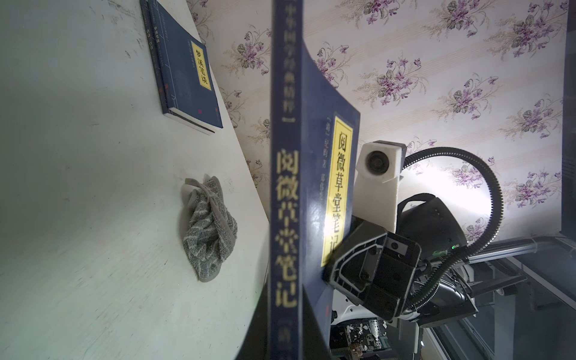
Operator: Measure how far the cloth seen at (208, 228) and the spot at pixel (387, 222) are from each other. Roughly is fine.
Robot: 237 millimeters.
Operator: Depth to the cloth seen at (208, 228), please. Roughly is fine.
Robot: 298 millimeters.
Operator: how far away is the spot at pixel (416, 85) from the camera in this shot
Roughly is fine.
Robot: 611 millimeters.
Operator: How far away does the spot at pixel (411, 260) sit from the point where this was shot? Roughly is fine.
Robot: 187 millimeters.
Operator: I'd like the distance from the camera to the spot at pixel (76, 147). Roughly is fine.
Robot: 187 millimeters.
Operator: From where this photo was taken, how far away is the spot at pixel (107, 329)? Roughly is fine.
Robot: 174 millimeters.
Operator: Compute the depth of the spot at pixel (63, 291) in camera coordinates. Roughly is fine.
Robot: 153 millimeters.
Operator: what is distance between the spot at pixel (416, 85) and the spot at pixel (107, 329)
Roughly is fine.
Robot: 801 millimeters.
